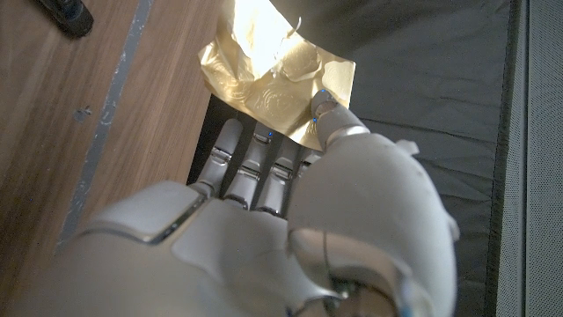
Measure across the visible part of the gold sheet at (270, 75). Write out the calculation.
Real size ≈ 6.3 cm
Endpoints: (246, 112), (298, 34)
Size in the image = √((298 − 246)² + (112 − 34)²) = 94 px
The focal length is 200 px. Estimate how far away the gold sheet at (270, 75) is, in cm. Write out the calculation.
Distance from the camera = focal length × real size / size in the image = 200 × 6.3 / 94 = 13.4 cm
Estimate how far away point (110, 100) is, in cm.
26.3
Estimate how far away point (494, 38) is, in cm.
59.6
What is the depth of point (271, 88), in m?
0.130
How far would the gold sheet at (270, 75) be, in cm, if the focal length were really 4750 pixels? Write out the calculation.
Distance from the camera = focal length × real size / size in the image = 4750 × 6.3 / 94 = 318.4 cm
